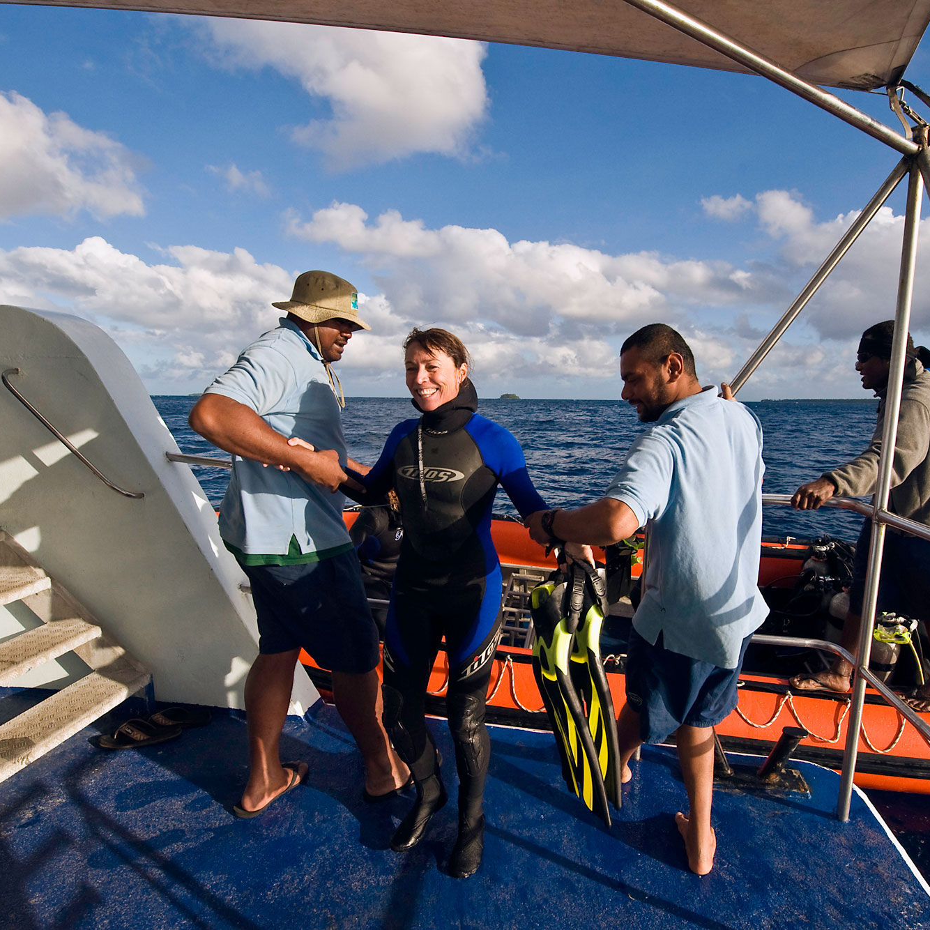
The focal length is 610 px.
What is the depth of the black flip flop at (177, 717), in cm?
267.0
